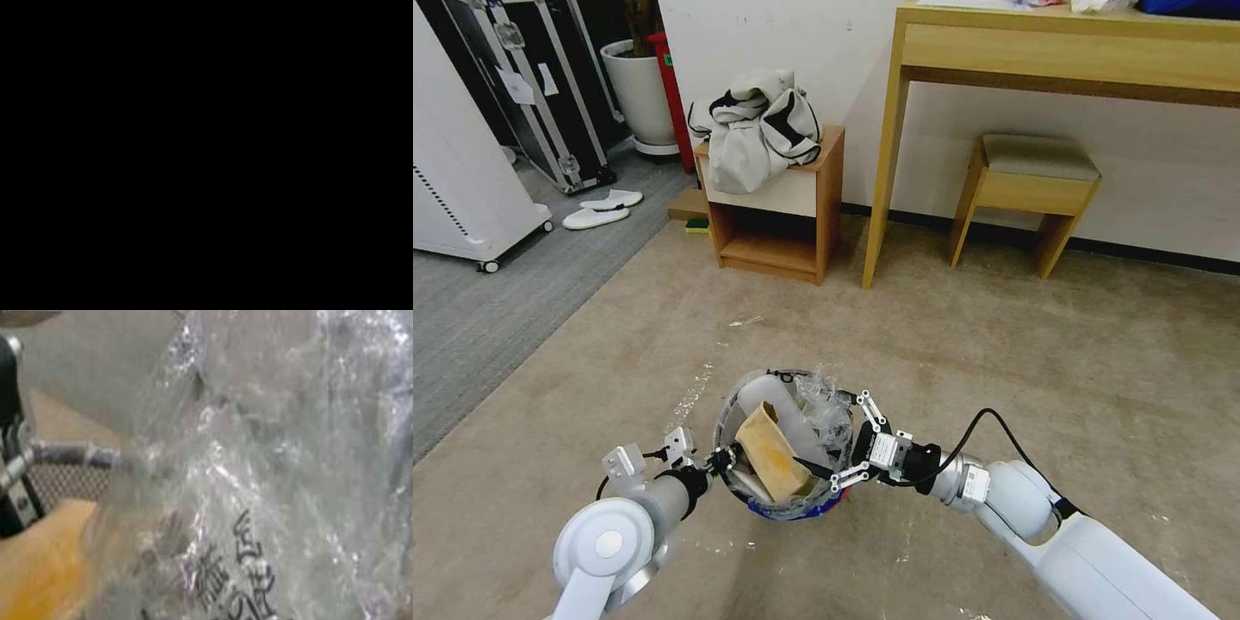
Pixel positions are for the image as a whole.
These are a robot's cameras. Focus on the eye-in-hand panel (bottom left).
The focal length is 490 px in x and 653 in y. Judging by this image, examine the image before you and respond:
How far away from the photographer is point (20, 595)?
206 millimetres

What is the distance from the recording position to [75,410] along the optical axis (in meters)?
1.102

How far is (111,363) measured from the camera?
1.438 metres

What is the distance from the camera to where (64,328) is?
144.1 centimetres

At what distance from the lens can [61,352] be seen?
51.54 inches

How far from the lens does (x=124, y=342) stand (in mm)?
1645
